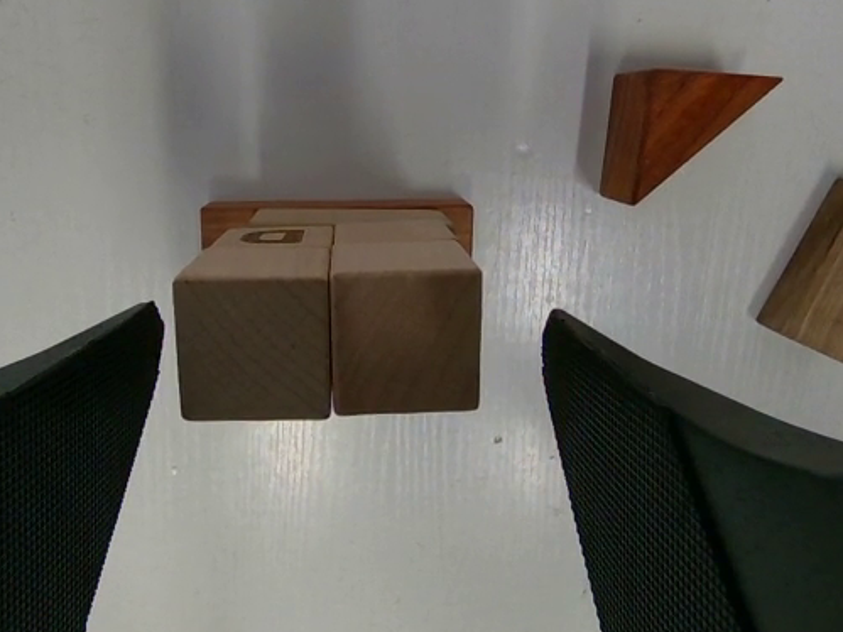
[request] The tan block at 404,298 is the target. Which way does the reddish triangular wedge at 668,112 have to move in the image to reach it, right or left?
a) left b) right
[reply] a) left
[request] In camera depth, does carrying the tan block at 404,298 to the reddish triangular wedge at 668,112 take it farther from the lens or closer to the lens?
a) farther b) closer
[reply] a) farther
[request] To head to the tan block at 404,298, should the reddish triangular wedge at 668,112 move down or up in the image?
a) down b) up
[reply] a) down
